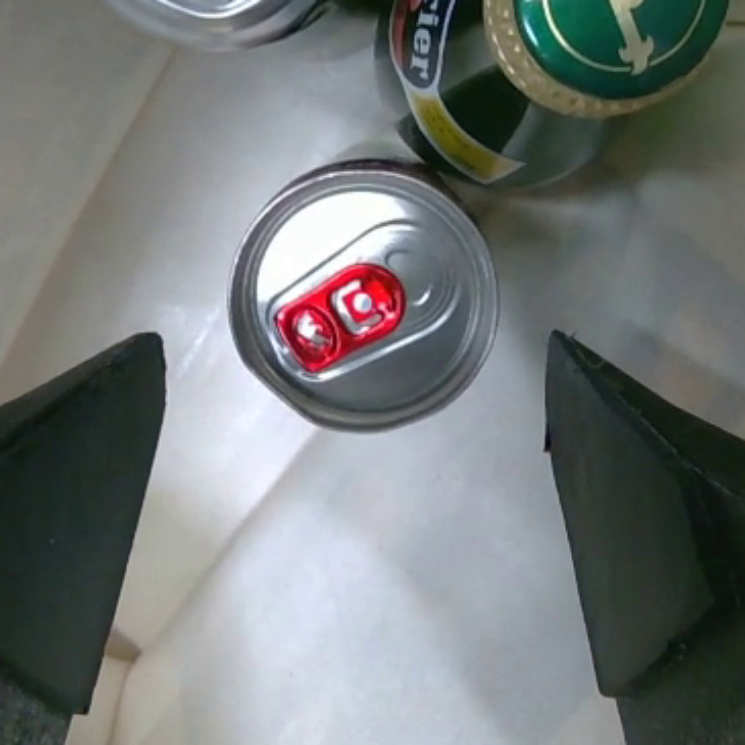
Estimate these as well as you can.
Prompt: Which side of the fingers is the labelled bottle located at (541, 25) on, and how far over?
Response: Something like 0.024 m to the right.

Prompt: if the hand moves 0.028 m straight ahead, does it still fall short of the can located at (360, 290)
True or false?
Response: false

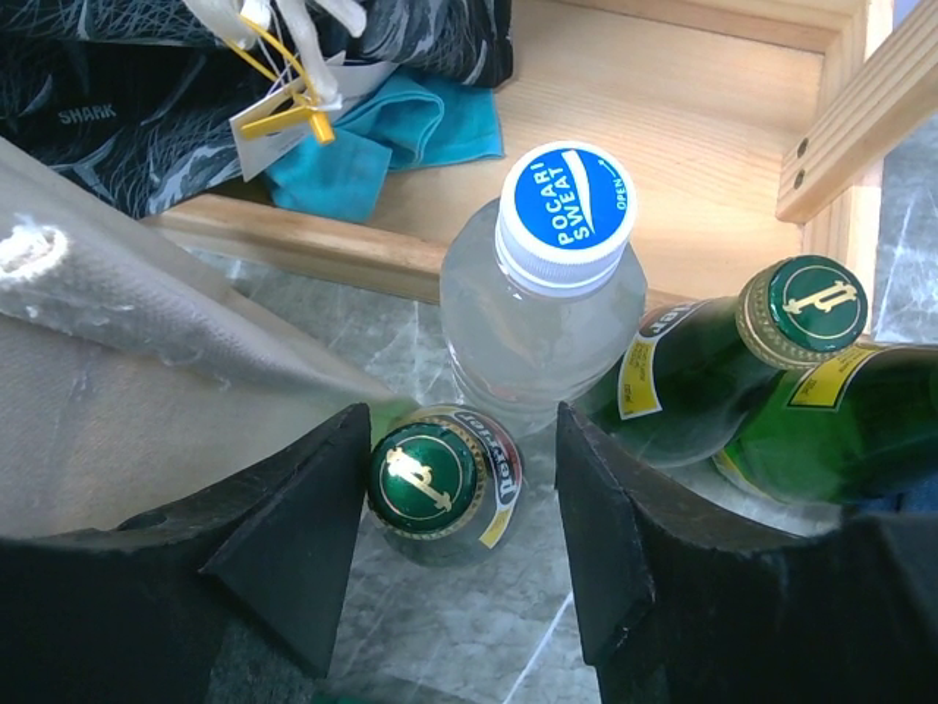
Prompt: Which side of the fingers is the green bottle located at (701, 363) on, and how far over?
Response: Something like 0.075 m to the right.

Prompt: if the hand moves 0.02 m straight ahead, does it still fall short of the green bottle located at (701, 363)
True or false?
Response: true

